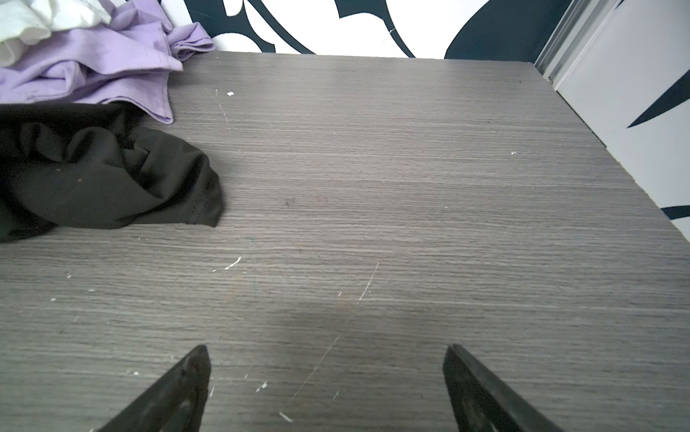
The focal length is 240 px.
[request] depth of the spot at (573, 102)
Give it in inches.
[reply] 14.2 inches.
[request] depth of the spot at (404, 73)
Give it in inches.
[reply] 13.0 inches.
[request] depth of the spot at (266, 368)
Give it in inches.
[reply] 5.1 inches.
[request] depth of the spot at (288, 160)
Give it in inches.
[reply] 8.9 inches.
[request] depth of the spot at (97, 331)
Give it in inches.
[reply] 5.4 inches.
[request] depth of the spot at (271, 395)
Give it in inches.
[reply] 4.8 inches.
